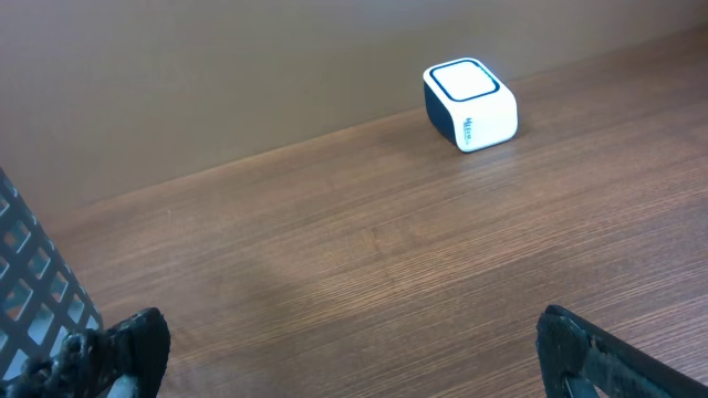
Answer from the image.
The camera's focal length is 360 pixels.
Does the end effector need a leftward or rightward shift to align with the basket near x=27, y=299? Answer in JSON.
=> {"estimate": "left"}
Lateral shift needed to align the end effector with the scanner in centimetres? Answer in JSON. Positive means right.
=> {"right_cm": 14.4}
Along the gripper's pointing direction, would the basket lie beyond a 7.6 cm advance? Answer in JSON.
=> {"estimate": true}
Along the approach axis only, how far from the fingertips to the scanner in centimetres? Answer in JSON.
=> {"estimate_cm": 38.6}
